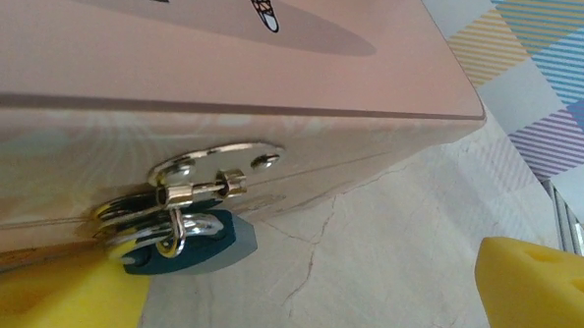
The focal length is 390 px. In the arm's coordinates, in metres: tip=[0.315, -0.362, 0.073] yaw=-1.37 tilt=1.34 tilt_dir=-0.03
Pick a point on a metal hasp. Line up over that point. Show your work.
Metal hasp: at (211, 161)
Spot straight below the gripper: (196, 314)
Offset right in the image ≈ -0.040 m, ignoring height (the point only appears right of the landing spot because of the viewpoint)
Offset up in the image ≈ -0.001 m
Image right, in the arm's axes = (cos(yaw), sin(yaw)) = (cos(-1.37), sin(-1.37)) = (0.199, -0.980)
Image up, in the arm's axes = (-sin(yaw), cos(yaw)) = (0.980, 0.199)
Move = offset right · image right + offset up · image up = -0.040 · (0.199, -0.980) + (-0.001) · (0.980, 0.199) = (-0.009, 0.039) m
Target = tip + move = (0.315, -0.362) + (-0.009, 0.039) = (0.306, -0.323) m
Length of the move = √((-0.009)² + 0.039²) = 0.040 m
Already lined up (within 0.02 m)? 0.040 ≥ 0.02, so no
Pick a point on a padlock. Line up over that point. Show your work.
Padlock: at (202, 238)
Spot straight below the gripper: (196, 314)
Offset right in the image ≈ -0.028 m
Offset up in the image ≈ -0.003 m
Image right, in the arm's axes = (cos(yaw), sin(yaw)) = (cos(-1.37), sin(-1.37)) = (0.199, -0.980)
Image up, in the arm's axes = (-sin(yaw), cos(yaw)) = (0.980, 0.199)
Move = offset right · image right + offset up · image up = -0.028 · (0.199, -0.980) + (-0.003) · (0.980, 0.199) = (-0.009, 0.027) m
Target = tip + move = (0.315, -0.362) + (-0.009, 0.027) = (0.306, -0.335) m
Length of the move = √((-0.009)² + 0.027²) = 0.028 m
Already lined up (within 0.02 m)? 0.028 ≥ 0.02, so no
